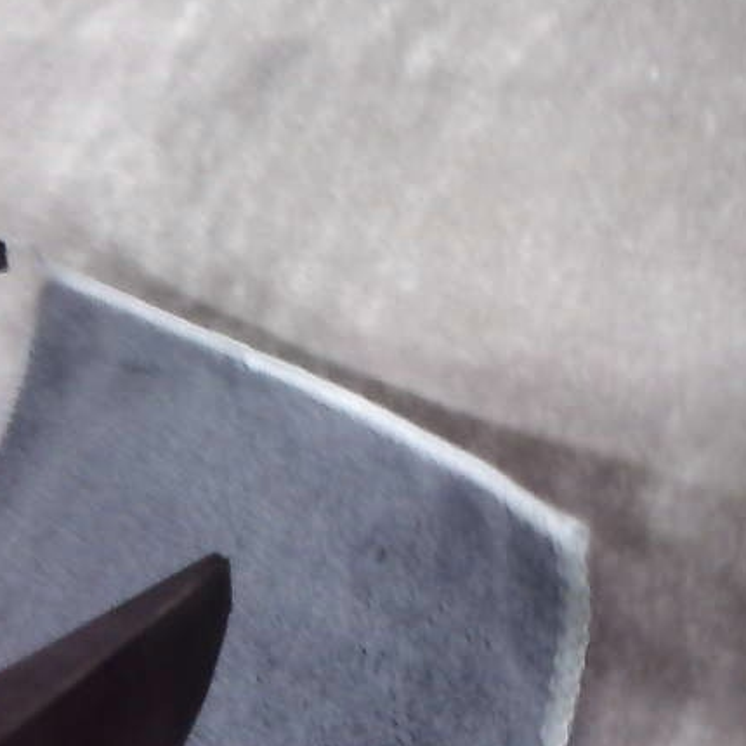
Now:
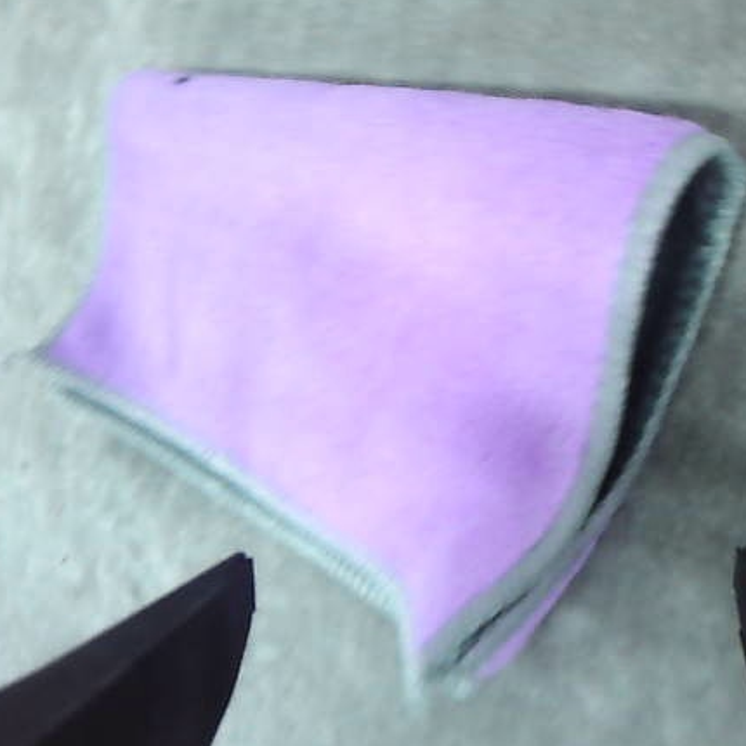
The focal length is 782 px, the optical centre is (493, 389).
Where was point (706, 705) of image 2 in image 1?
out of view
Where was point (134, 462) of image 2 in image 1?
out of view
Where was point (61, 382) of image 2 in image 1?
out of view
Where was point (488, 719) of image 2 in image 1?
out of view
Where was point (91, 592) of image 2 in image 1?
out of view
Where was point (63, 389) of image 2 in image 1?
out of view
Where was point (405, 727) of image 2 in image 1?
out of view
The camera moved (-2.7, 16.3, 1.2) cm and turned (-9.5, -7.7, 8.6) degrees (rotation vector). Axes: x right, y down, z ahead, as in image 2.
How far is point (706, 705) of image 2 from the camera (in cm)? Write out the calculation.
Same point in image 1: out of view, so can't triangulate
Depth by eye ≈ 14.3 cm
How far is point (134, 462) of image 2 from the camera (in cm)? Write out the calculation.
Same point in image 1: out of view, so can't triangulate
Depth by eye ≈ 28.0 cm
